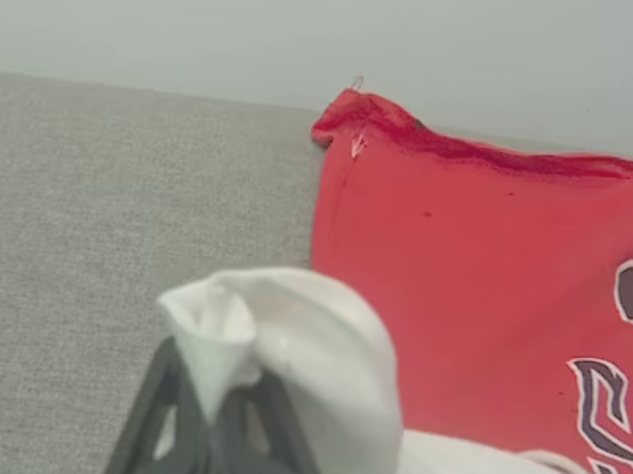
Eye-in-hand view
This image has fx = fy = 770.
(1) Please compute the straight-line distance between the spot at pixel 618,412 and the spot at pixel 399,273. Use centimeters. Round it.
Solution: 10 centimetres
(2) farther from camera: the spot at pixel 110,55 or the spot at pixel 399,273?
Solution: Probably the spot at pixel 110,55.
(3) Do you think the spot at pixel 450,162 or the spot at pixel 618,412 is closer to the camera?
Solution: Looks like the spot at pixel 618,412.
(4) I'd like the distance from the camera to the spot at pixel 270,153. Use centimeters. Round it.
Solution: I'd estimate 42 centimetres.
(5) 20 centimetres: is the spot at pixel 547,316 farther than that from the camera?
Solution: yep
(6) More than 10 centimetres between the camera and the spot at pixel 555,335?
Solution: yep
